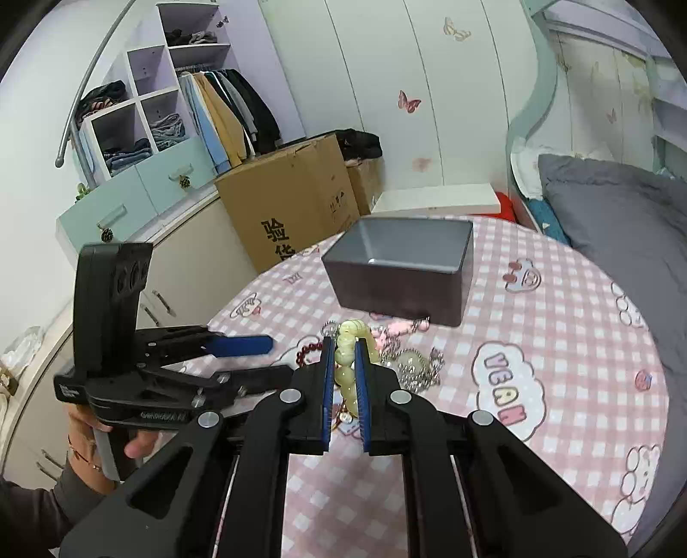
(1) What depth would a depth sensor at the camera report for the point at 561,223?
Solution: That's 67.9cm.
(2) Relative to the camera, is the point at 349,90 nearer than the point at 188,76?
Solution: no
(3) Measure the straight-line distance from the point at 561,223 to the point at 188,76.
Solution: The distance is about 167.0cm.
